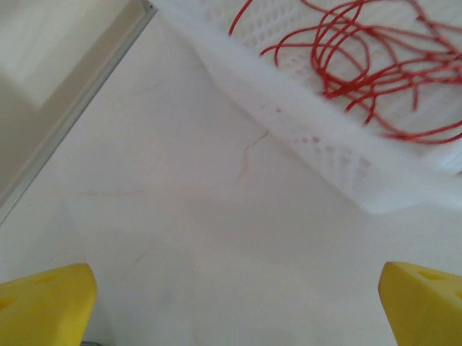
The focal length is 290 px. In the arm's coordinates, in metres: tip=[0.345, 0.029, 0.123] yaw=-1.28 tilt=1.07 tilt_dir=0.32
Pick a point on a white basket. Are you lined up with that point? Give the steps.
White basket: at (297, 117)
Where the gripper would land, going straight down: (245, 320)
Error right in the picture ≈ 0.028 m
Error up in the picture ≈ 0.062 m
Picture right, in the arm's axes = (cos(yaw), sin(yaw)) = (cos(-1.28), sin(-1.28)) = (0.287, -0.958)
Picture up, in the arm's axes = (-sin(yaw), cos(yaw)) = (0.958, 0.287)
Move = error right × picture right + error up × picture up = 0.028 × (0.287, -0.958) + 0.062 × (0.958, 0.287) = (0.067, -0.009) m
Goal = tip + move = (0.345, 0.029) + (0.067, -0.009) = (0.412, 0.020) m
Length of the move = √(0.067² + (-0.009)²) = 0.068 m
Lined up (within 0.02 m)? 0.068 ≥ 0.02, so no
